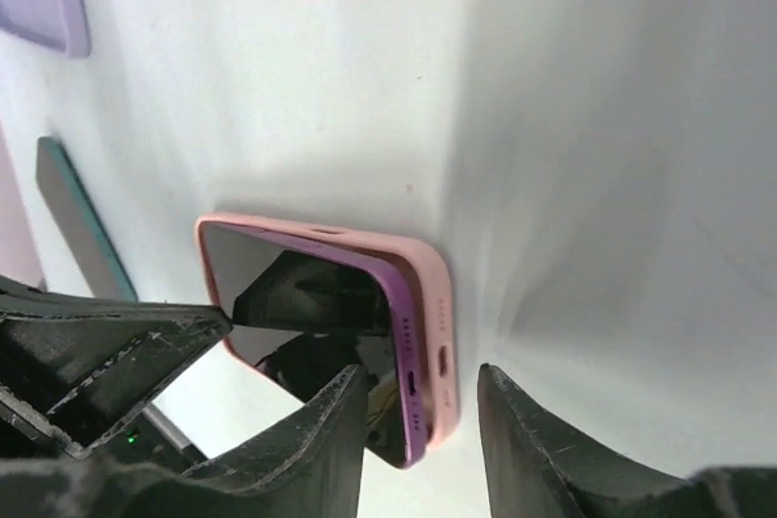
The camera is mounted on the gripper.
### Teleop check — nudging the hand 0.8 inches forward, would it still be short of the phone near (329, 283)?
Yes

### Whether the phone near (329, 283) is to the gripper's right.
No

